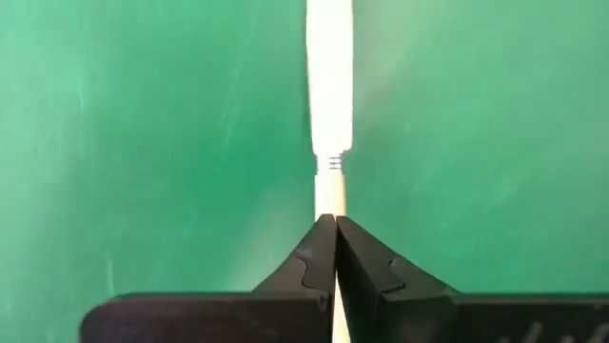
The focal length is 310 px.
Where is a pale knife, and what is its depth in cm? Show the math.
Location: (329, 86)
Opposite edges: (309, 109), (351, 109)
Size in pixels = 351 - 309 = 42 px
Physical size ≈ 1.9 cm
Distance = focal length · physical size / size in pixels = 310 · 1.9 / 42 = 14.0 cm
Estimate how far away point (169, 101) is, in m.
0.138
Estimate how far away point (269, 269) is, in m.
0.162
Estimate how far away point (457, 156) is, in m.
0.156
